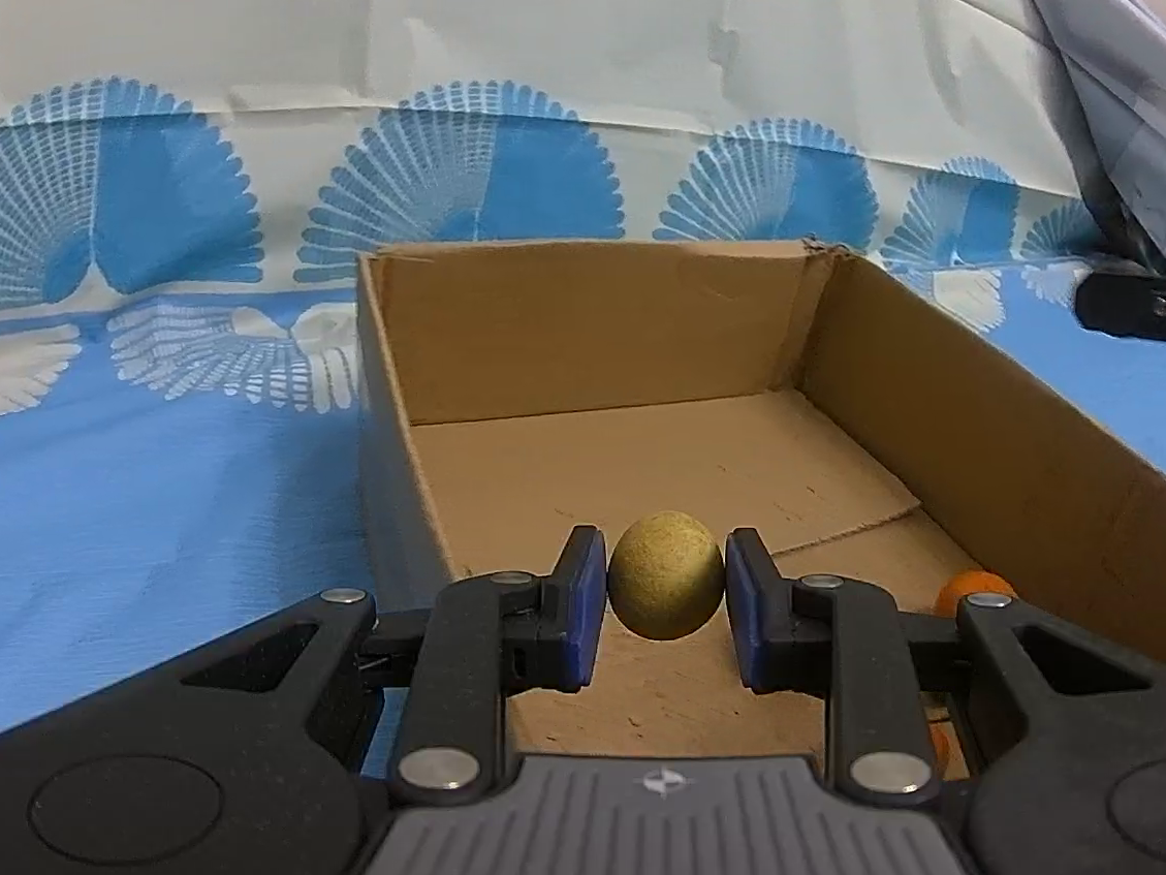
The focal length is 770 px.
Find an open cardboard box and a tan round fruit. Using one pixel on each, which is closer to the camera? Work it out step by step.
Open cardboard box: at (1051, 433), depth: about 33.6 cm
Tan round fruit: at (666, 575), depth: about 13.4 cm
Comparison: 13.4 < 33.6
Closer: tan round fruit
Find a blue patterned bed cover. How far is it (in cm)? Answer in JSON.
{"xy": [122, 495], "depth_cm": 32.8}
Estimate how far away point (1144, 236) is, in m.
0.981
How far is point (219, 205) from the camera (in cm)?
46.7
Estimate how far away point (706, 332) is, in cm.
45.0
